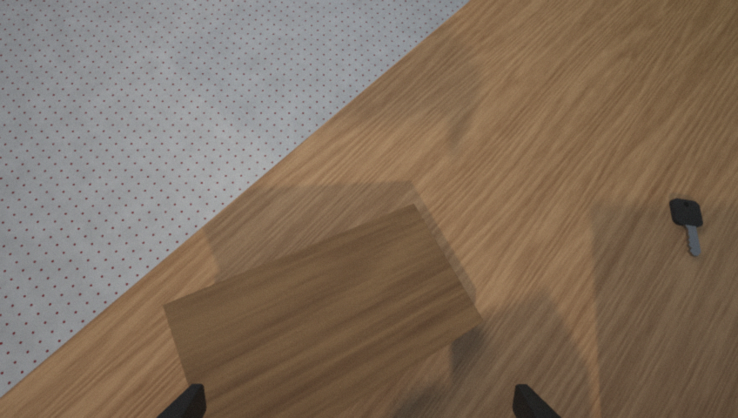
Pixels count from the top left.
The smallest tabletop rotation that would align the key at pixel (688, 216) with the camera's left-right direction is 82°.
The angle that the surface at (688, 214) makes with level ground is 0°.
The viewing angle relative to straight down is 21°.
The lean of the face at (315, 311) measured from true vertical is 78°.
